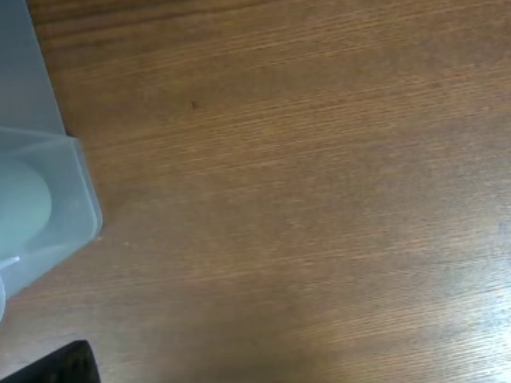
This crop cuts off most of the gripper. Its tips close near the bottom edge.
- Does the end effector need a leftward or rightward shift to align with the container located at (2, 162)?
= left
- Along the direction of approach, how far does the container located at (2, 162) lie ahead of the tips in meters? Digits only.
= 0.19
